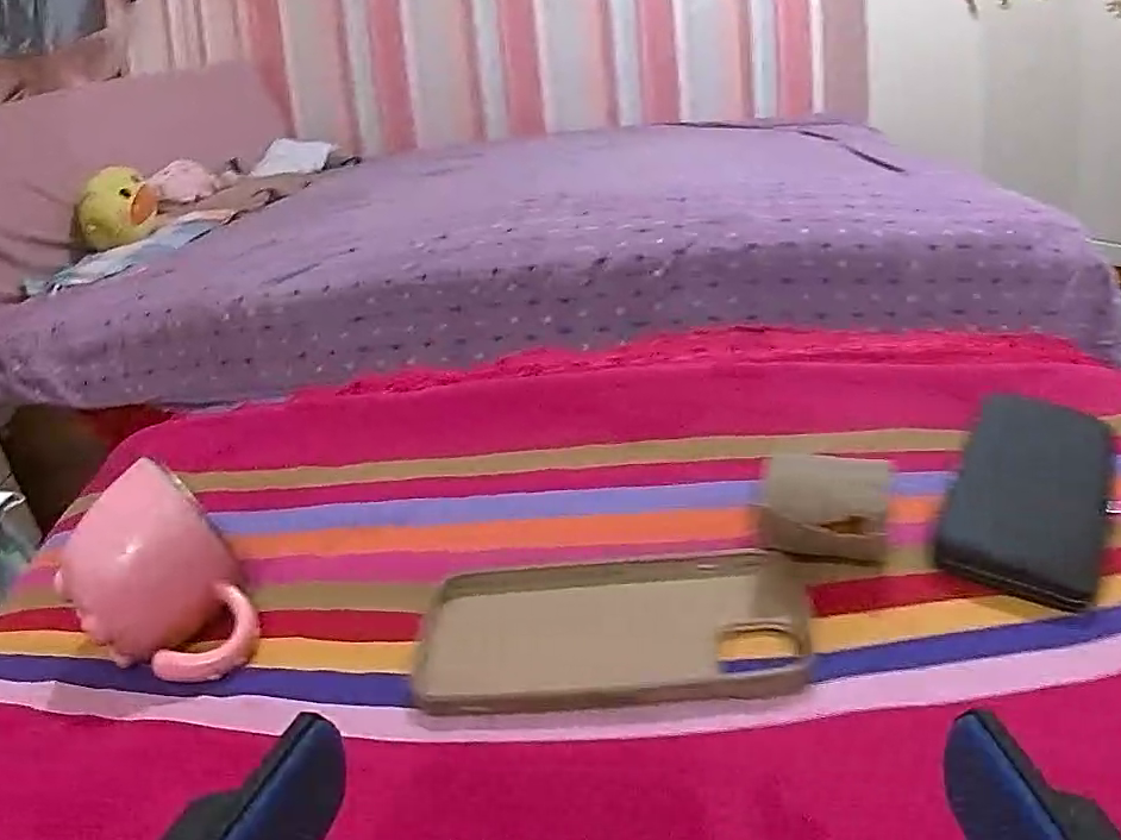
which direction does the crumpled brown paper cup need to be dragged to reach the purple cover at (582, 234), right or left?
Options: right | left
left
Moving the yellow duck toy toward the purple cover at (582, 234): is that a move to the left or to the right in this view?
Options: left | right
right
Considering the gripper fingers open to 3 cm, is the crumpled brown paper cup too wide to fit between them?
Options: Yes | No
Yes
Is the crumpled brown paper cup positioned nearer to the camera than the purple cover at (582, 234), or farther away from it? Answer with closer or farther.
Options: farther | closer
closer
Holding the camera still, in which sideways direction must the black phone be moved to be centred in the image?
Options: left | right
left
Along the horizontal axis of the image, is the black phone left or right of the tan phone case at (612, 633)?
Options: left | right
right
